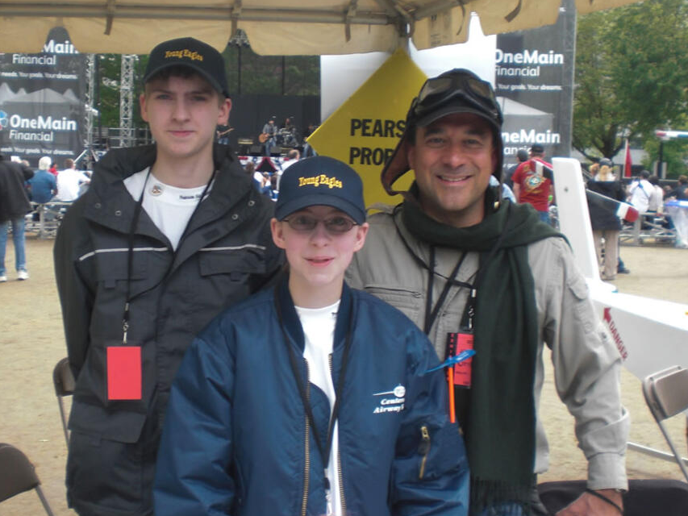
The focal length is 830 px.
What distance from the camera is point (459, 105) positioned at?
6.81ft

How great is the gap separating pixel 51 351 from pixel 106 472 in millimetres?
6331

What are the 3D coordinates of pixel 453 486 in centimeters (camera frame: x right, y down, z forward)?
(24, 49, 180)

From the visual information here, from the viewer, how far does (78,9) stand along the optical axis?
390 centimetres

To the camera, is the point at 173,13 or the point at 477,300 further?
the point at 173,13

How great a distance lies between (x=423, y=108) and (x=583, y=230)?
3.46 m

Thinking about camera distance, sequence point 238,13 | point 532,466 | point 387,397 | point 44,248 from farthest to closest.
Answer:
point 44,248
point 238,13
point 532,466
point 387,397

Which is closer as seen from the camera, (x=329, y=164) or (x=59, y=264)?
(x=329, y=164)

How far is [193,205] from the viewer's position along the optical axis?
7.25ft

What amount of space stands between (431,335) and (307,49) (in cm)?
239

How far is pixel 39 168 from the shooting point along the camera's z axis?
16.7m

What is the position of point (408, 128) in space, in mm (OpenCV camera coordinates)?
(175, -351, 2262)

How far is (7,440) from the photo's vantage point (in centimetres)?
541

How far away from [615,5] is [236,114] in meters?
39.5

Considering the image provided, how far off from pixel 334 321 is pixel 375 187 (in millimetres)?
2488

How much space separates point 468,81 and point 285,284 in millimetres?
719

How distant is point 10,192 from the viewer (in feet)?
37.6

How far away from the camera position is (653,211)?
843 inches

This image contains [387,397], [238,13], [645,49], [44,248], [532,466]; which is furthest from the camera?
[645,49]

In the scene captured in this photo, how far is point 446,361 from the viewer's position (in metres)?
1.91

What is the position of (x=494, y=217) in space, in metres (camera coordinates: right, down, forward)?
(0.37, -0.10, 2.09)

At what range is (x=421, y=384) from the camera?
5.93 ft

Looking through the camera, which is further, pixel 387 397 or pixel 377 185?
pixel 377 185
